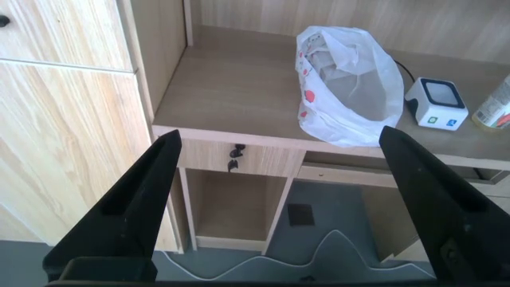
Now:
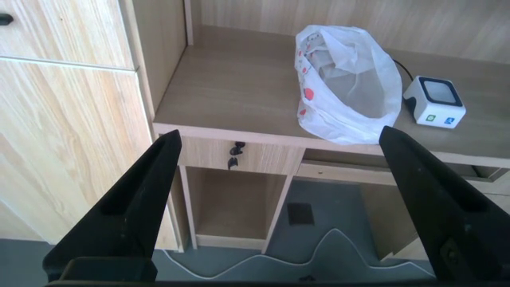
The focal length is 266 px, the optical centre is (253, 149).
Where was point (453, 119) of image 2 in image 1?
[455, 121]
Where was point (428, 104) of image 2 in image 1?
[430, 106]
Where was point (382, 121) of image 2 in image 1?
[383, 123]
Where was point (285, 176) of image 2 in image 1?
[286, 178]
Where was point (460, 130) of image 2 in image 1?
[462, 132]
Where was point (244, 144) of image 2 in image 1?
[244, 147]
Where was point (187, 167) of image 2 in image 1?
[187, 169]
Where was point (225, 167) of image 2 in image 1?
[225, 170]
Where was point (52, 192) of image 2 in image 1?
[51, 194]
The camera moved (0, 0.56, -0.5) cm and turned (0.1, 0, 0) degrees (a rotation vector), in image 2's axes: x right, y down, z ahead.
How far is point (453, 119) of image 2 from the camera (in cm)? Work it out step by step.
In image 1: (455, 121)
Lens distortion: small
Without the rotation = (455, 121) rotated by (-0.1, 0, 0) degrees = (455, 121)
Parallax in x = 455 - 453 = 2 px, too small to triangulate
Depth ≈ 57.0 cm
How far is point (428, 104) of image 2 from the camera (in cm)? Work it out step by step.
In image 1: (430, 106)
Lens distortion: small
Without the rotation = (430, 106) rotated by (-0.1, 0, 0) degrees = (430, 106)
Parallax in x = 430 - 428 = 2 px, too small to triangulate
Depth ≈ 55.5 cm
